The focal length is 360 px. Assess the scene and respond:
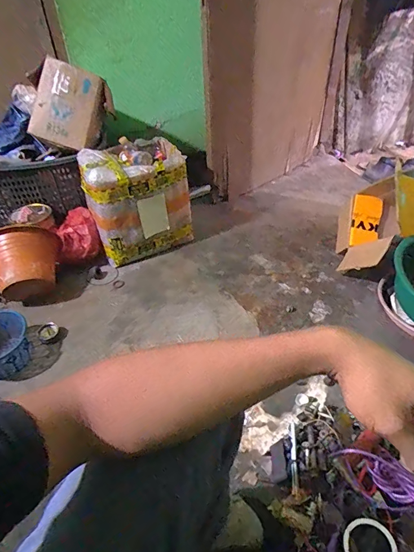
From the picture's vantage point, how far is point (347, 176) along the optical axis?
5.742 feet

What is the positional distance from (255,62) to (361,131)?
83.6 centimetres

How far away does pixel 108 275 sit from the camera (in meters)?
1.25

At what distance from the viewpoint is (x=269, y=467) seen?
77.4cm

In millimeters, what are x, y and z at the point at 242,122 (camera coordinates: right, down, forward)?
(146, -635, 1499)

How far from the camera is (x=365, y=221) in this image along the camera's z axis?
120.7 centimetres

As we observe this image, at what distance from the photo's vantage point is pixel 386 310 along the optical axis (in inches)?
41.75

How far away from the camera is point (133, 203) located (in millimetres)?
1147

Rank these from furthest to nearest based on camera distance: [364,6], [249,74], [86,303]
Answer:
[364,6]
[249,74]
[86,303]

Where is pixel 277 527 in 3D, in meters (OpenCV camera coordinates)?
(0.131, 0.469, 0.674)

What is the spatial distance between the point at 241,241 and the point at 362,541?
970mm

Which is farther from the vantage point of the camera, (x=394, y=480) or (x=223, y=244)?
(x=223, y=244)

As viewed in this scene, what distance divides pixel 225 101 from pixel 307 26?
0.45 m

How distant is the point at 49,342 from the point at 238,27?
3.971 ft

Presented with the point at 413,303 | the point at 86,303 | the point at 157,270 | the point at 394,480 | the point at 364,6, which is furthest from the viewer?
the point at 364,6

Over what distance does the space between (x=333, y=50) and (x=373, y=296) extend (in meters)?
1.17

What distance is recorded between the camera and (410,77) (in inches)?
72.54

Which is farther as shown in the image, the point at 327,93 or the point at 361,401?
the point at 327,93

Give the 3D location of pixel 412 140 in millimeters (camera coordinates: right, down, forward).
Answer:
(1163, -767, 2045)

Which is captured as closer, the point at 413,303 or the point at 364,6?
the point at 413,303

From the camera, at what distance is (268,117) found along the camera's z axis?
156.3 centimetres

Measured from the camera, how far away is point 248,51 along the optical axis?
1333mm

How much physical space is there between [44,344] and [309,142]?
148.4 cm
